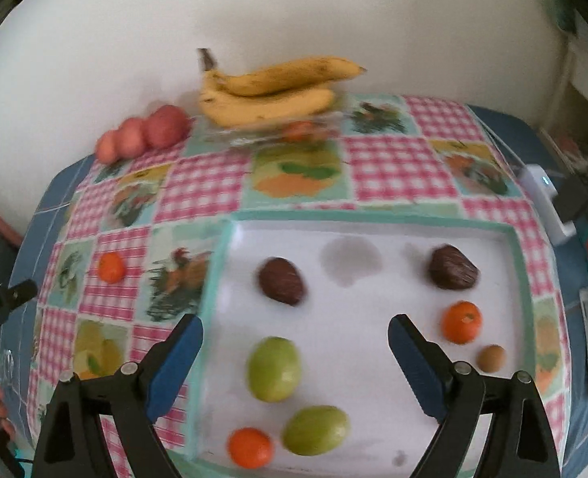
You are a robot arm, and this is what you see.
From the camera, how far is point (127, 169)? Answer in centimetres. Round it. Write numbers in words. thirty-six centimetres
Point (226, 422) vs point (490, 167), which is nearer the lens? point (226, 422)
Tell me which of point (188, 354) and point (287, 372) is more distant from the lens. point (287, 372)
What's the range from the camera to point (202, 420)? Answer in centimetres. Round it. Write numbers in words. sixteen centimetres
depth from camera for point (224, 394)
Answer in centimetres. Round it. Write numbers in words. seventeen centimetres
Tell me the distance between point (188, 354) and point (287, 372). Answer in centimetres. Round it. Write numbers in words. nine centimetres
